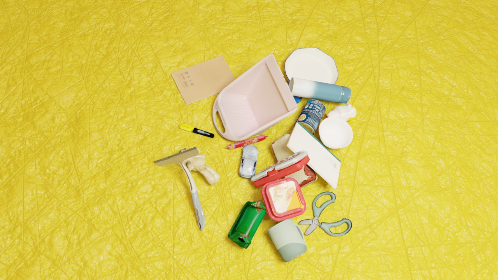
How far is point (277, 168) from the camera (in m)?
1.064
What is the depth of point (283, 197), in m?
1.020
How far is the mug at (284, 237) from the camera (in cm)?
106.3
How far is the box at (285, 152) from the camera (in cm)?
114.4
